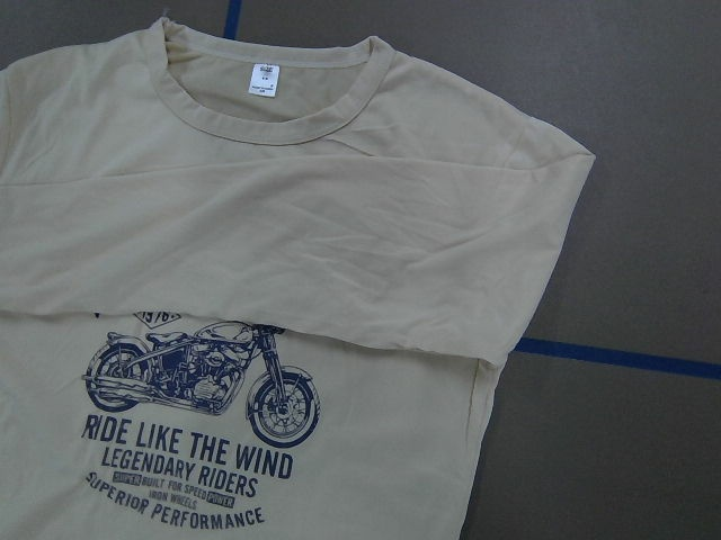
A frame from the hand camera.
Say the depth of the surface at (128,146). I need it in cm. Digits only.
40.5
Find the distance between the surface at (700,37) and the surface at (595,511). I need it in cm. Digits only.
34.0
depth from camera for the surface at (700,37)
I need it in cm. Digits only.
37.5
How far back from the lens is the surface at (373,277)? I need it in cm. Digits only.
36.7
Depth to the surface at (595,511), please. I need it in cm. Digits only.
33.7
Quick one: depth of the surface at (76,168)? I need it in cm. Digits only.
40.7
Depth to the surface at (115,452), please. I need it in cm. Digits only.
36.8
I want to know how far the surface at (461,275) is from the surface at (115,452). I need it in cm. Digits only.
27.4
